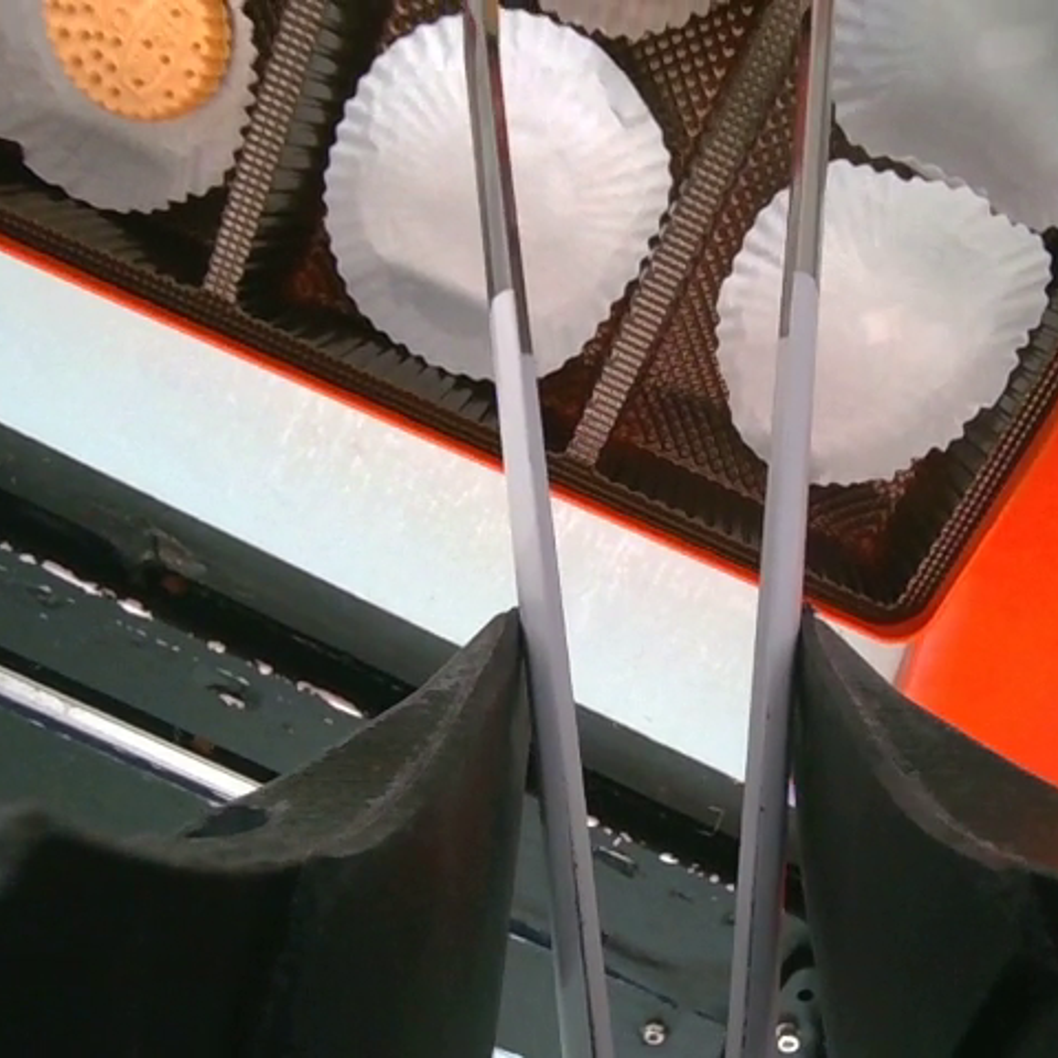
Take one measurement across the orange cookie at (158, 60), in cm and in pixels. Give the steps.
Physical span ≈ 4.5 cm
Edges: (60, 60), (228, 60)
Span in the image = 228 − 60 = 168 px
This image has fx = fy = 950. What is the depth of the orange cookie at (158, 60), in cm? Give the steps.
Distance from the camera = focal length × physical span / span in the image = 950 × 4.5 / 168 = 25.4 cm
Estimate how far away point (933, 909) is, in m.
0.072
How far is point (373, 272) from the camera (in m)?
0.273
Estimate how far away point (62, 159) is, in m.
0.261
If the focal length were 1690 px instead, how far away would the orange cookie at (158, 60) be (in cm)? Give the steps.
Distance from the camera = focal length × physical span / span in the image = 1690 × 4.5 / 168 = 45.3 cm
